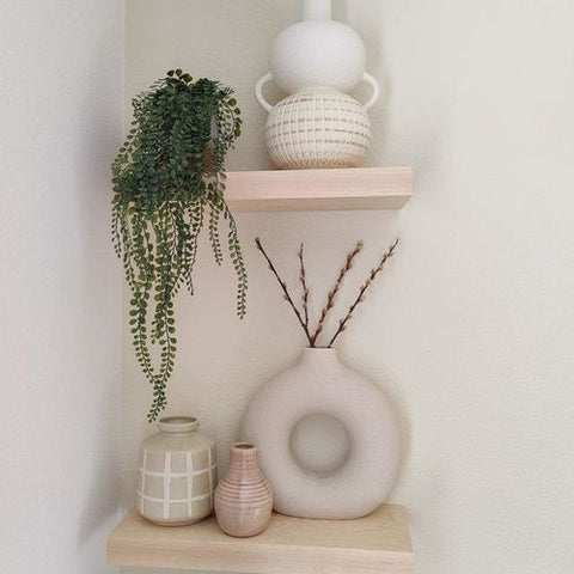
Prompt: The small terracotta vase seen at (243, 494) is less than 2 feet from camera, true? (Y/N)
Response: N

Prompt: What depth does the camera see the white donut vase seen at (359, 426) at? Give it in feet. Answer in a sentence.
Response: Along the camera's viewing axis, the white donut vase seen at (359, 426) is 4.6 feet out.

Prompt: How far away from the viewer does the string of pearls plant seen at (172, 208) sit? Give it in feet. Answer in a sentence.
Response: From where the picture was taken, the string of pearls plant seen at (172, 208) is about 4.4 feet away.

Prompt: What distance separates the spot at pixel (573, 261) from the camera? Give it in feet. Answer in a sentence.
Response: The camera is separated from the spot at pixel (573, 261) by 4.7 feet.

